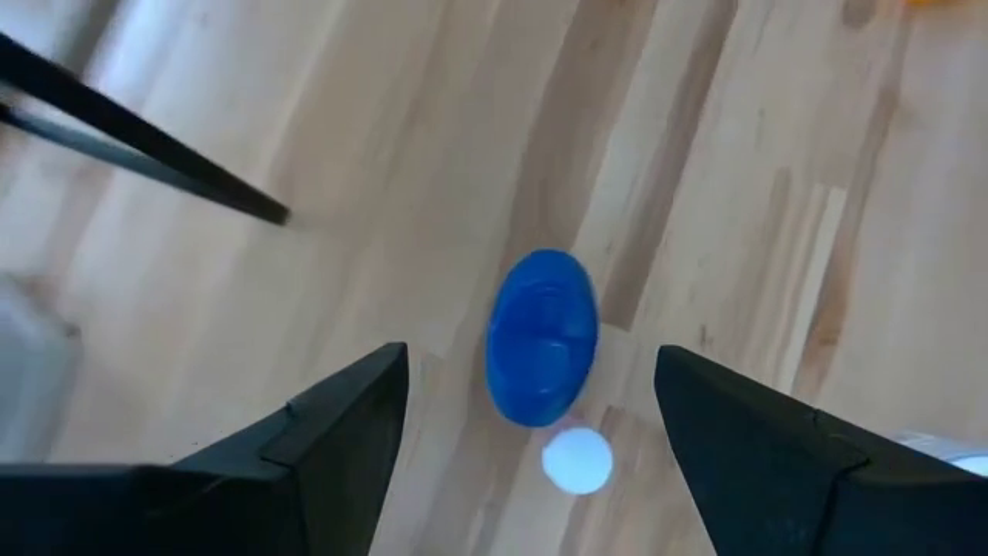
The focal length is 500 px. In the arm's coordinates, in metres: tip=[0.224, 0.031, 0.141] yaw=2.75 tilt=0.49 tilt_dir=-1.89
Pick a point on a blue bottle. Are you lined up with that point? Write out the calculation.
Blue bottle: pixel (542, 337)
Spot straight below the gripper: (534, 363)
Gap right in the picture ≈ 0.003 m
Gap up in the picture ≈ 0.009 m
Picture right, in the arm's axes = (cos(yaw), sin(yaw)) = (cos(2.75), sin(2.75)) = (-0.924, 0.382)
Picture up, in the arm's axes = (-sin(yaw), cos(yaw)) = (-0.382, -0.924)
Move = gap right × picture right + gap up × picture up = 0.003 × (-0.924, 0.382) + 0.009 × (-0.382, -0.924) = (-0.006, -0.007) m
Goal = tip + move = (0.224, 0.031) + (-0.006, -0.007) = (0.218, 0.024) m
Distance to move = √((-0.006)² + (-0.007)²) = 0.009 m
Lined up (within 0.02 m)? 0.009 < 0.02, so yes
